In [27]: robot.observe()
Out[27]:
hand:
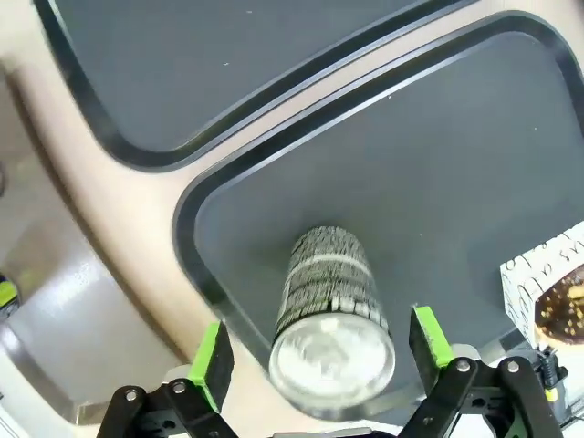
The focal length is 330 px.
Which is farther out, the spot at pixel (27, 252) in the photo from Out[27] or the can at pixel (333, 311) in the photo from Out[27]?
The spot at pixel (27, 252) in the photo from Out[27].
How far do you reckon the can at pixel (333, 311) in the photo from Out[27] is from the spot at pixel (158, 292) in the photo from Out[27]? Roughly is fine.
About 19 cm.
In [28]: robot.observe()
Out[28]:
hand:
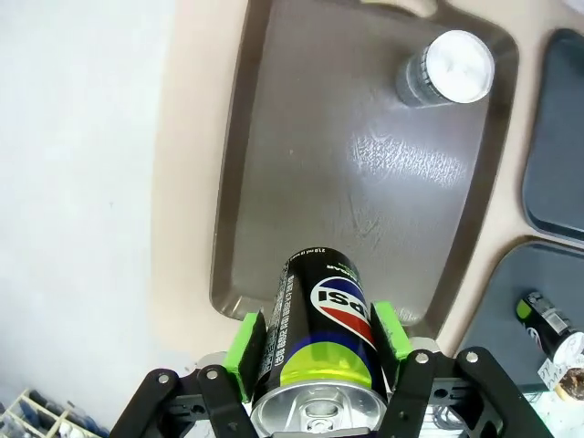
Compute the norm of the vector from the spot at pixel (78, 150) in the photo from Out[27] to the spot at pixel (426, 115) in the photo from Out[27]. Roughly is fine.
About 26 cm.
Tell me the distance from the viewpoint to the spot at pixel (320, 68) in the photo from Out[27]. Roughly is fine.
About 19 cm.
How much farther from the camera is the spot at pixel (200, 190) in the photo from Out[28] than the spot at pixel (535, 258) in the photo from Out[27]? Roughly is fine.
15 cm.
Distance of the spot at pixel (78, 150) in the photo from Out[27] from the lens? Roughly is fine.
About 22 cm.
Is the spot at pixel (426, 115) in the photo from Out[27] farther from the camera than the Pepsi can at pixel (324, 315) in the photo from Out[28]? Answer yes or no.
Yes.
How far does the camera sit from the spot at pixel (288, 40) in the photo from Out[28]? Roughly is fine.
About 29 cm.
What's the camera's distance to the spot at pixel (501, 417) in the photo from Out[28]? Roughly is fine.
About 7 cm.
